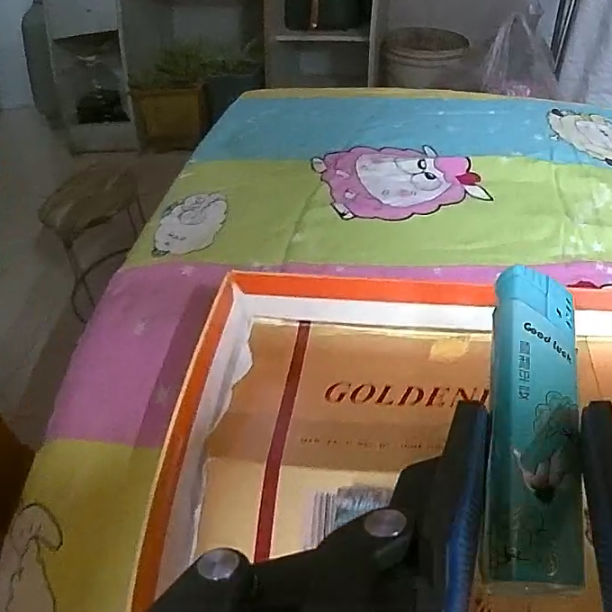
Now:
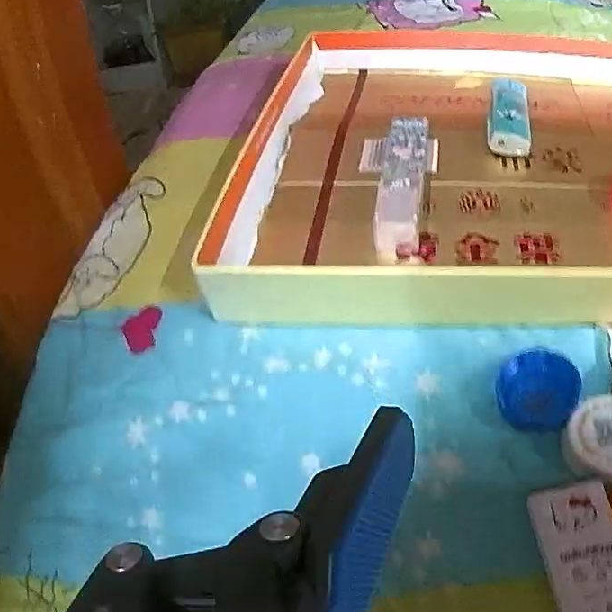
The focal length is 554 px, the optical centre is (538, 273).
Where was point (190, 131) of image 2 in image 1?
[84, 423]
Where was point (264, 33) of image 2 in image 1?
[190, 210]
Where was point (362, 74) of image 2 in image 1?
[303, 328]
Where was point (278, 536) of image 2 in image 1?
on the gripper
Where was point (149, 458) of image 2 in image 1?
out of view
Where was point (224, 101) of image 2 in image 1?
[127, 358]
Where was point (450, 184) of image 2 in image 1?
hidden
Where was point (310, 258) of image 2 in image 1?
out of view
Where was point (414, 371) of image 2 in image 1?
out of view
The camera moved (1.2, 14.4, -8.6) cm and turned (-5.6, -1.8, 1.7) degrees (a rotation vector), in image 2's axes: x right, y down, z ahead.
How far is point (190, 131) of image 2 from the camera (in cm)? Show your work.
In image 1: (84, 423)
Lens distortion: too large to triangulate
Depth by eye: about 28.8 cm
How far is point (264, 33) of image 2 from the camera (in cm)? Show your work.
In image 1: (190, 210)
Lens distortion: too large to triangulate
Depth by eye: about 41.0 cm
